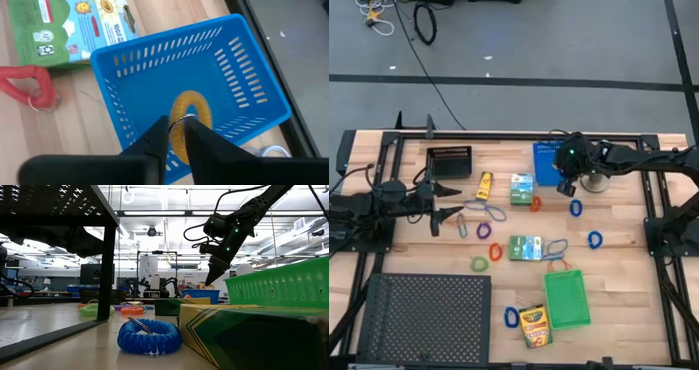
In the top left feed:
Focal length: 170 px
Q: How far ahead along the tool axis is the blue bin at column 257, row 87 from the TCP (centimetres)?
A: The blue bin at column 257, row 87 is 7.0 cm ahead.
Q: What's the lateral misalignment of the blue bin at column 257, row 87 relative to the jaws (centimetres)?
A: Probably 8.9 cm to the right.
